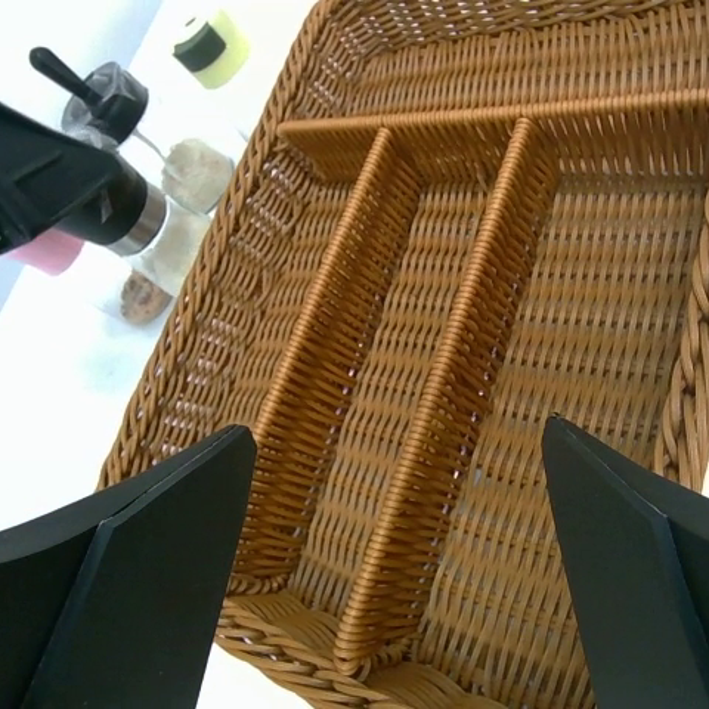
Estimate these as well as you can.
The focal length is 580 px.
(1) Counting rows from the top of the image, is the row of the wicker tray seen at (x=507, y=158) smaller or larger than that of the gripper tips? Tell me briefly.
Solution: The row number is smaller for the wicker tray seen at (x=507, y=158).
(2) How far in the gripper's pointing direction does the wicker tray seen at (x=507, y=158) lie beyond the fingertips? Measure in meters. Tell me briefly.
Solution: 0.162 meters along the approach axis.
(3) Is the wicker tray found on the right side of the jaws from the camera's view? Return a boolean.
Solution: True
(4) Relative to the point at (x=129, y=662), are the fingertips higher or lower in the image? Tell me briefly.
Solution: In the image, the fingertips appear higher than the point at (x=129, y=662).
